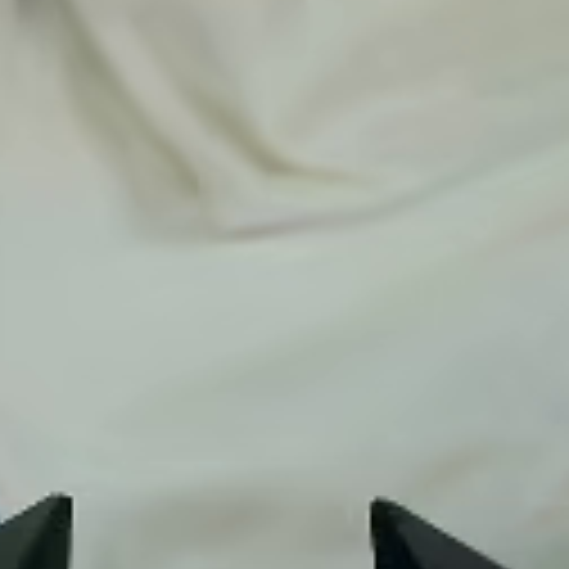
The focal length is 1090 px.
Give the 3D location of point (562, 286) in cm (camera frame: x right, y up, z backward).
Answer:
(7.4, -0.1, -29.2)

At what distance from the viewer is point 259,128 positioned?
22.9 centimetres

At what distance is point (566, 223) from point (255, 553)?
12.1 cm

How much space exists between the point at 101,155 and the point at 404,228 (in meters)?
0.078

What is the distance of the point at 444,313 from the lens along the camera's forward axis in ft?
0.917

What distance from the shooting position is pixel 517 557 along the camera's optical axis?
34.9 cm

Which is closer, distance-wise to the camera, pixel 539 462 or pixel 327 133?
pixel 327 133

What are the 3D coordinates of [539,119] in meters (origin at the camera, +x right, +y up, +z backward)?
(0.059, 0.038, -0.259)

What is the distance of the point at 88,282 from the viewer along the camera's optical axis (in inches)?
9.07

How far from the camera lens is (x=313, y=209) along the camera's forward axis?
24.6cm

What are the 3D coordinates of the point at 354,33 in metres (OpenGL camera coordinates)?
(0.014, 0.051, -0.226)

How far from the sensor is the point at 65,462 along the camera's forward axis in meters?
0.253

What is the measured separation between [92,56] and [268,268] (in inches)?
2.62

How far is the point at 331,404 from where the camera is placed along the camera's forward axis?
279mm

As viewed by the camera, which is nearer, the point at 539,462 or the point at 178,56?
the point at 178,56

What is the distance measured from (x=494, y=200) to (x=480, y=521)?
0.114m

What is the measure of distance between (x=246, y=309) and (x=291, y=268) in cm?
1.4

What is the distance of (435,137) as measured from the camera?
0.250 metres

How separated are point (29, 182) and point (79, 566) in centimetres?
10.9

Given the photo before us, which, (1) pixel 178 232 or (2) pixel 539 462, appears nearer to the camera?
(1) pixel 178 232

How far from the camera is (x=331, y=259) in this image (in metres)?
0.255
